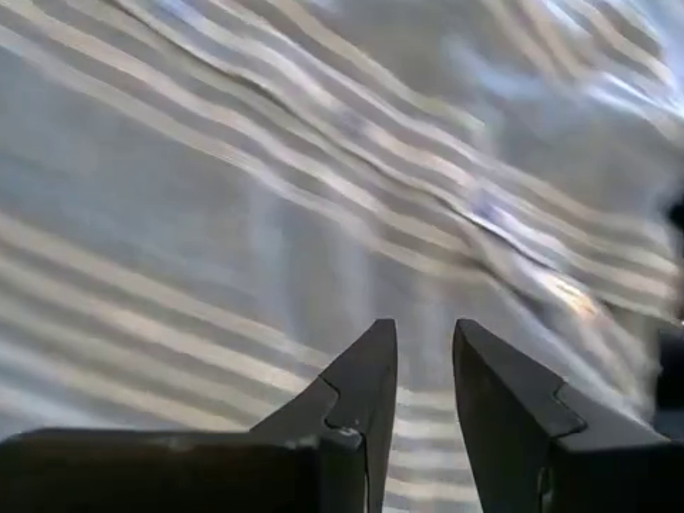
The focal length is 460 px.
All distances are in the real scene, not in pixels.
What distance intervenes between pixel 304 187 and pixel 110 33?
0.105 meters

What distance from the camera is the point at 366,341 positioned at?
0.299 ft

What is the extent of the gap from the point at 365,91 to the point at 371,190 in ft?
0.167

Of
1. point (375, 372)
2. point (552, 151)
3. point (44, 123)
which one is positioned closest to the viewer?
point (375, 372)

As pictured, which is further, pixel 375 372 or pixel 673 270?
pixel 673 270

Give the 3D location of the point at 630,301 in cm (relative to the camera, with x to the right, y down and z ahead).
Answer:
(18.3, 2.8, 28.0)

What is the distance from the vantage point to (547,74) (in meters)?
0.272

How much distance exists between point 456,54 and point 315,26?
0.264 ft

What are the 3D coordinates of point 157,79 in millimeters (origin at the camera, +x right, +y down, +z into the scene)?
(-82, -79, 210)

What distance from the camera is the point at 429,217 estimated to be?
0.806 feet

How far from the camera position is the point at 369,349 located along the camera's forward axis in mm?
86

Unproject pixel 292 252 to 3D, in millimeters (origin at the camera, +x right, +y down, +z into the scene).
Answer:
(-23, -2, 223)

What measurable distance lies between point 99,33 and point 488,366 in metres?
0.212

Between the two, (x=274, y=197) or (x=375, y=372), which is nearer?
(x=375, y=372)

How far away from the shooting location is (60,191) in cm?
19.6

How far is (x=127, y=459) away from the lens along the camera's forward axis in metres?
0.037

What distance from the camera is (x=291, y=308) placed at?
0.733 feet

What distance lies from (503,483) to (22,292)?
200mm

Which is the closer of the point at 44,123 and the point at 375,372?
the point at 375,372

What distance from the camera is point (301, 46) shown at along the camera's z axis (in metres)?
0.227

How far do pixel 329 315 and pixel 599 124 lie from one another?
0.681ft

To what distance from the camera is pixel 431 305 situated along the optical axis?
24.4 centimetres

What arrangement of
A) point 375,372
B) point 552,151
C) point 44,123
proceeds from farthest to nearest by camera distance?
point 552,151, point 44,123, point 375,372
